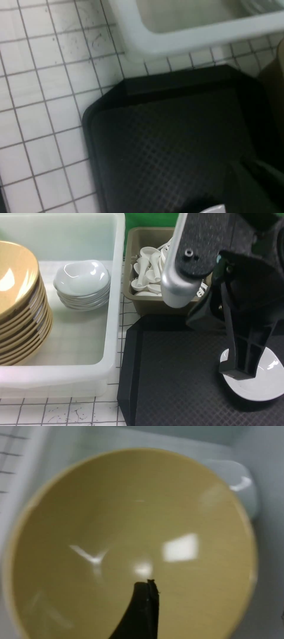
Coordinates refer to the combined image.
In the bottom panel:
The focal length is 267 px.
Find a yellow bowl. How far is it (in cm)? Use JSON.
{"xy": [122, 544], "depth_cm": 33.8}
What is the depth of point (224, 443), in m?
0.546
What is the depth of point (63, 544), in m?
0.295
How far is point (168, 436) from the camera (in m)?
0.565
